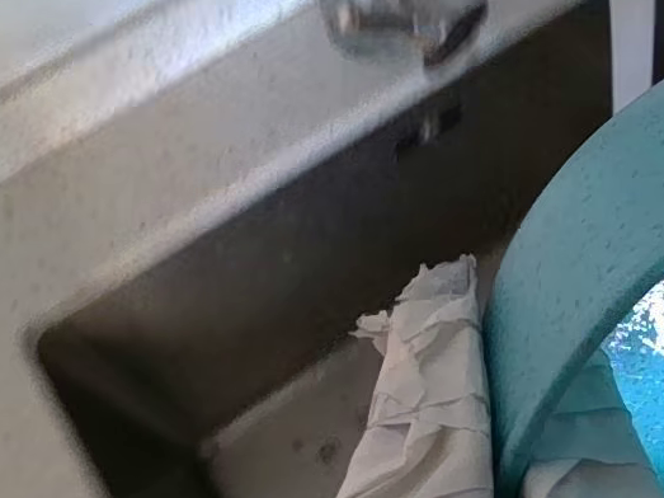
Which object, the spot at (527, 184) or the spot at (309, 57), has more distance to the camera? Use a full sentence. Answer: Of the two, the spot at (527, 184) and the spot at (309, 57), the farther is the spot at (527, 184).
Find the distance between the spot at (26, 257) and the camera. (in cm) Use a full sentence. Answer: Seen from the camera, the spot at (26, 257) lies at a depth of 45.6 centimeters.
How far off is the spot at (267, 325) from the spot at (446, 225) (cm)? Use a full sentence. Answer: The direct distance between the spot at (446, 225) and the spot at (267, 325) works out to 14.5 centimeters.
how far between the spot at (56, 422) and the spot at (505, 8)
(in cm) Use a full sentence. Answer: The direct distance between the spot at (56, 422) and the spot at (505, 8) works out to 33.3 centimeters.
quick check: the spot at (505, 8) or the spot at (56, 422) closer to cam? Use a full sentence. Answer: Out of the spot at (505, 8) and the spot at (56, 422), closest to the camera is the spot at (56, 422).
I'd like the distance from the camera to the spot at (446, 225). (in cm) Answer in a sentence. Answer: The distance from the camera to the spot at (446, 225) comes out to 58.4 centimeters.
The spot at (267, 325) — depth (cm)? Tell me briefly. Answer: The spot at (267, 325) is at a depth of 54.9 centimeters.
